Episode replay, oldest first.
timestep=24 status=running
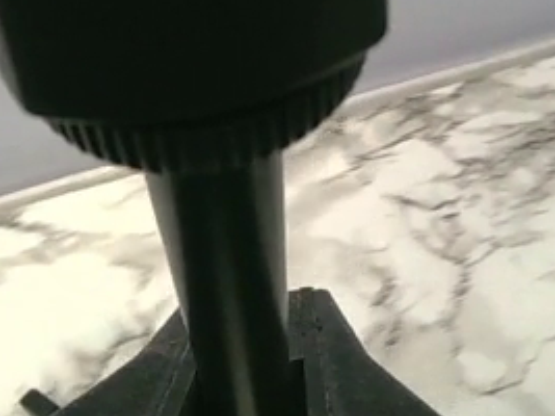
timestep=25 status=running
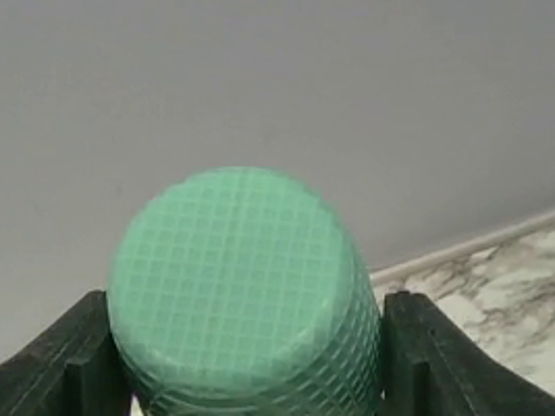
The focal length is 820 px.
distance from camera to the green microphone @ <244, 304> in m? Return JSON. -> {"value_m": 0.115}
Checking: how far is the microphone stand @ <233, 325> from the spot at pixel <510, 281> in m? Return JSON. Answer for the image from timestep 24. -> {"value_m": 0.287}
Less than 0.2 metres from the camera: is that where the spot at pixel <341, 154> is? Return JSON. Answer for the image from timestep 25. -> {"value": false}
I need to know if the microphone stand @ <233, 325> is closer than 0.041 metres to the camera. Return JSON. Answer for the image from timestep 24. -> {"value": false}
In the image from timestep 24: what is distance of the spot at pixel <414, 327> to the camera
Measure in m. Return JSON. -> {"value_m": 0.339}
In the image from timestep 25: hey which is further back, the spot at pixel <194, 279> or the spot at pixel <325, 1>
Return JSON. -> {"value": "spot at pixel <325, 1>"}
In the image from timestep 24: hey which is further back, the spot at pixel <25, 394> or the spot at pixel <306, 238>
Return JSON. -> {"value": "spot at pixel <306, 238>"}
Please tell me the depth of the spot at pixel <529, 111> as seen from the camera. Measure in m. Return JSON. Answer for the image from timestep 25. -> {"value_m": 0.508}
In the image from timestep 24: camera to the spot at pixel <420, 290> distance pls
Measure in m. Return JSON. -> {"value_m": 0.350}
